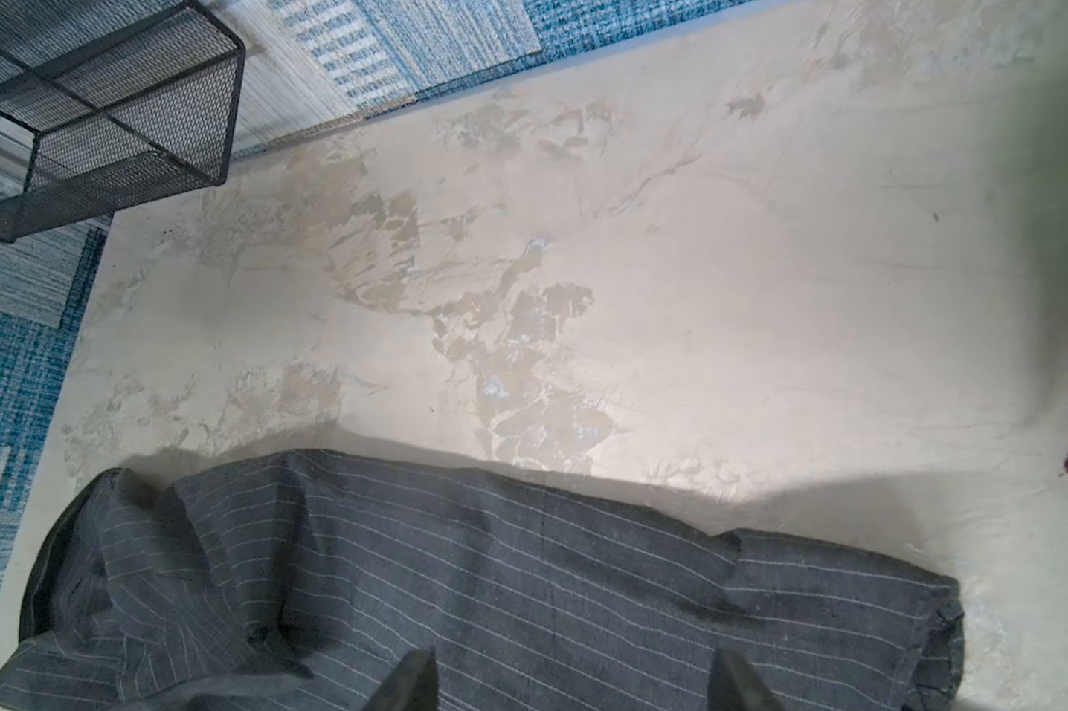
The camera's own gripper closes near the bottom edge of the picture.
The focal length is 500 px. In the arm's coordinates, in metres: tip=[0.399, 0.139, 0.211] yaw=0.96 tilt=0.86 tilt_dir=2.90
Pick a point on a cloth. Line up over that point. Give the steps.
Cloth: pixel (300, 565)
Where the gripper would land: (695, 619)
Offset right in the image ≈ -0.252 m
Offset up in the image ≈ 0.026 m
Image right, in the arm's axes = (cos(yaw), sin(yaw)) = (cos(0.96), sin(0.96)) = (0.574, 0.819)
Image up, in the arm's axes = (-sin(yaw), cos(yaw)) = (-0.819, 0.574)
Move = offset right × image right + offset up × image up = -0.252 × (0.574, 0.819) + 0.026 × (-0.819, 0.574) = (-0.166, -0.191) m
New position = tip + move = (0.399, 0.139) + (-0.166, -0.191) = (0.233, -0.052) m
Length of the move = √((-0.166)² + (-0.191)²) = 0.253 m
Lined up to begin with (within 0.02 m)? 0.253 ≥ 0.02, so no
